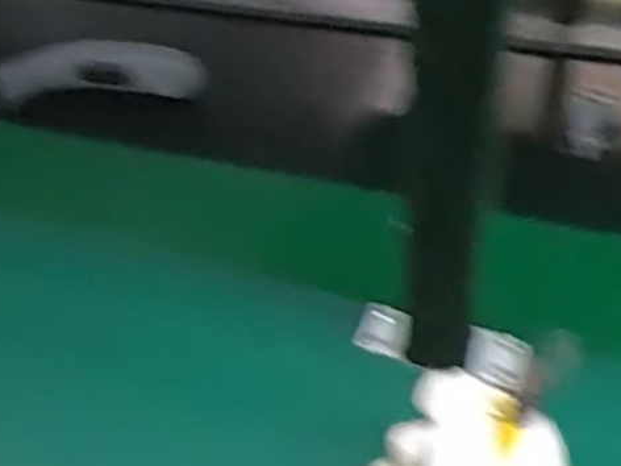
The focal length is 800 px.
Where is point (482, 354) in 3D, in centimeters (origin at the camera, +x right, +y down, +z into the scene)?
(11.2, 8.0, 52.2)

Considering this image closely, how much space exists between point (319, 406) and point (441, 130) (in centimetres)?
42.3

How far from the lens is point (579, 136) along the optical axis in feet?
2.392

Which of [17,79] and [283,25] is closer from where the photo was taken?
[17,79]

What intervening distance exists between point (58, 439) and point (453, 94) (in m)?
0.554

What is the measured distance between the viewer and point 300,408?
0.633 meters

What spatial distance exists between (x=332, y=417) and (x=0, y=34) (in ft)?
2.685

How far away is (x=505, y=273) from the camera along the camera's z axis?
58.9 centimetres

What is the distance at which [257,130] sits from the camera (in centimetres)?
102.6

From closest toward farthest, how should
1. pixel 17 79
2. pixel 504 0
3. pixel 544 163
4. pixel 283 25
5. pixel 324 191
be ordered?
pixel 324 191
pixel 17 79
pixel 283 25
pixel 504 0
pixel 544 163

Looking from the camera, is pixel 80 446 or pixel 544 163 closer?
pixel 80 446

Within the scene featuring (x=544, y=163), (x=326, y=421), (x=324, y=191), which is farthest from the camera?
(x=544, y=163)

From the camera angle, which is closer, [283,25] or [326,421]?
[326,421]

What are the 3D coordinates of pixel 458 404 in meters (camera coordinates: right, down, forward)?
(0.075, 0.087, 0.404)

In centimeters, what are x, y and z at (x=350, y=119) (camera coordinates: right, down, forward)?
(5.0, -14.1, 98.9)

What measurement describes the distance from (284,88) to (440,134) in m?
0.205

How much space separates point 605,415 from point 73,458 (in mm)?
426

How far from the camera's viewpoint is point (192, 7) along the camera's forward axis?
3.290ft

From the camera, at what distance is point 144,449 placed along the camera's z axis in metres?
0.648

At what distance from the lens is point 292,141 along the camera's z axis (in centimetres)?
101.8

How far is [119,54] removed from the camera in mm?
813

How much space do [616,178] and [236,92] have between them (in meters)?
0.930

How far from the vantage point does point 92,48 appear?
0.817 metres
